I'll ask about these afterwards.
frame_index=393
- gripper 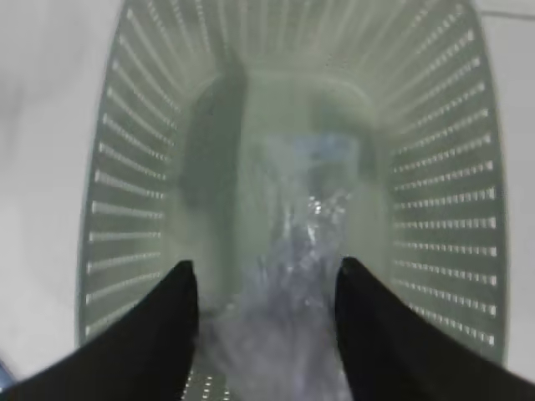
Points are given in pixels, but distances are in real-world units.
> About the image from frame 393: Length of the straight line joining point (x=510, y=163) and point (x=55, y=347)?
~11.3 inches
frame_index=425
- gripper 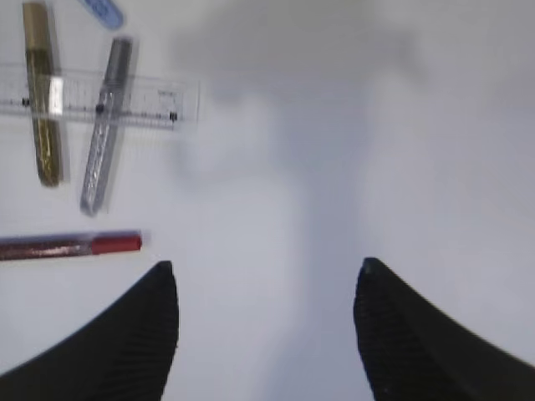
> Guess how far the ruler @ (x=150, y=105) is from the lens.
Somewhere near 11.6 inches.
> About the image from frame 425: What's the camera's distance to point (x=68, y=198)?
12.1 inches.
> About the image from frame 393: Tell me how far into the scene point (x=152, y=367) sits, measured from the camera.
Approximately 3.0 inches.
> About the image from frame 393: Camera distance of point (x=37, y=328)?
8.9 inches.
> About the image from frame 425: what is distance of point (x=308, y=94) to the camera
About 11.8 inches from the camera.
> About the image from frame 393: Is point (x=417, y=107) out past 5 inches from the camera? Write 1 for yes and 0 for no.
1
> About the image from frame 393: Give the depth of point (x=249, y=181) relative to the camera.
It's roughly 9.5 inches from the lens.
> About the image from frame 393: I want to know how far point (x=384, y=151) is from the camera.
It's about 9.8 inches away.
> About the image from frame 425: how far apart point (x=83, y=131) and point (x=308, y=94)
Looks like 6.5 inches.
